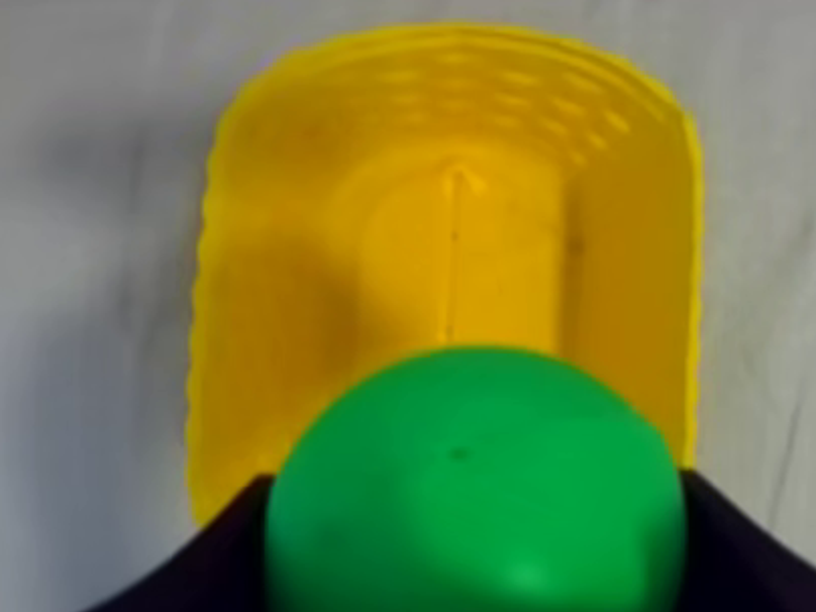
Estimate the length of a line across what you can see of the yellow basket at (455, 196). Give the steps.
Physical span ≈ 19.5 cm
Edges: (195, 287), (699, 226)
Span in pixels = √((699 - 195)² + (287 - 226)²) = 508 px
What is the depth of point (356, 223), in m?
0.382
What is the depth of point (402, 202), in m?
0.382
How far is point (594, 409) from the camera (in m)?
0.115
